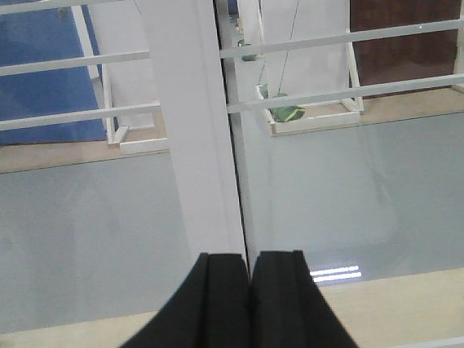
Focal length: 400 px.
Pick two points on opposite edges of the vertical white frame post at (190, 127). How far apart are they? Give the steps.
Real size ≈ 7.7 cm
Edge pixels: (167, 133), (227, 120)
Size in pixels = √((227 − 167)² + (133 − 120)²) = 61 px
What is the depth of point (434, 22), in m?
0.48
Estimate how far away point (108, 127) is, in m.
0.50
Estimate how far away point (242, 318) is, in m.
0.09
